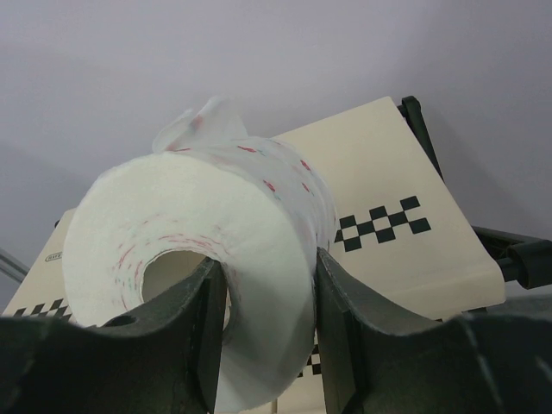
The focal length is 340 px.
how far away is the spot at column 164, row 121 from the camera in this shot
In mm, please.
472
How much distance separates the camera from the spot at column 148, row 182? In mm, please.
123
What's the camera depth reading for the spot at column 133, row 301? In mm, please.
134
